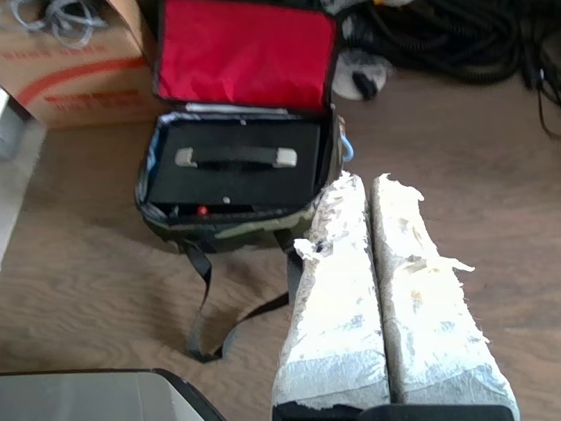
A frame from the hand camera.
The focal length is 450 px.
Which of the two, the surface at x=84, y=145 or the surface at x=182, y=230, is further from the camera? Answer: the surface at x=84, y=145
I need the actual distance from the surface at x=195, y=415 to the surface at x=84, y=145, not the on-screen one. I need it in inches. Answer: 28.3 inches
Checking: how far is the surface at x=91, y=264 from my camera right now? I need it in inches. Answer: 33.6 inches
